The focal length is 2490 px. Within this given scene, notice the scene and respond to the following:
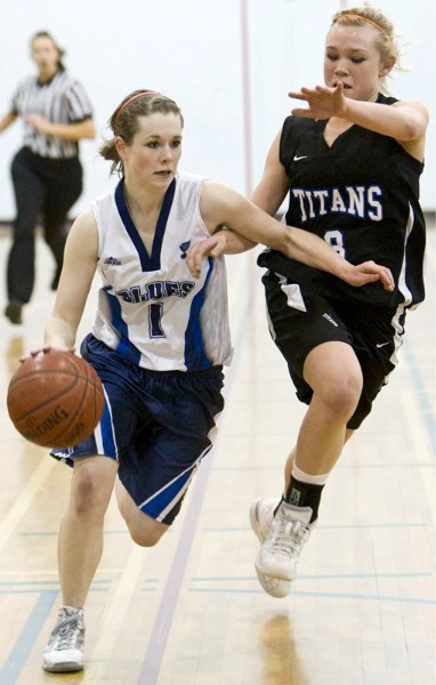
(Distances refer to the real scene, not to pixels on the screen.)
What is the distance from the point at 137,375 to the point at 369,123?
1.05 m

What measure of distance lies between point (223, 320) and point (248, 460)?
3846mm

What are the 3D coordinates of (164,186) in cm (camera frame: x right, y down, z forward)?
(-16, -47, 744)

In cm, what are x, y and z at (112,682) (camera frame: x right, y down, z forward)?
(-30, 97, 707)

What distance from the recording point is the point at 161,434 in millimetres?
7637

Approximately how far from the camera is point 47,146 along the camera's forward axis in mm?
19203

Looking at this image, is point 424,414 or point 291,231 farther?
point 424,414

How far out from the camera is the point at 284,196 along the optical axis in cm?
831

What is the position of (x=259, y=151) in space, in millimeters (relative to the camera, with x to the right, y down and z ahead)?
(517, -2372, 30844)

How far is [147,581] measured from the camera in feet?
28.5

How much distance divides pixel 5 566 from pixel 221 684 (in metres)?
2.14

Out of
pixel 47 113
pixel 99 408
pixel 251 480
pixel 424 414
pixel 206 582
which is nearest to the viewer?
pixel 99 408

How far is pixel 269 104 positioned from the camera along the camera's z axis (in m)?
30.5

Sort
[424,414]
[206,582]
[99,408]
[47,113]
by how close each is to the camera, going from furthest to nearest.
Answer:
1. [47,113]
2. [424,414]
3. [206,582]
4. [99,408]

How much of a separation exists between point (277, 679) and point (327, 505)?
128 inches

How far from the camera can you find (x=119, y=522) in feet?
32.8

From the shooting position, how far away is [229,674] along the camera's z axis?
7.16m

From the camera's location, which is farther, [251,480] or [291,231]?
[251,480]

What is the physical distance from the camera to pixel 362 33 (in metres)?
7.71

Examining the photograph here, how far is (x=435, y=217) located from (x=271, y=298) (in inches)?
888

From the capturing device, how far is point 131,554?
9.23 metres

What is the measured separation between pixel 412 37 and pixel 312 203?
22.2 m
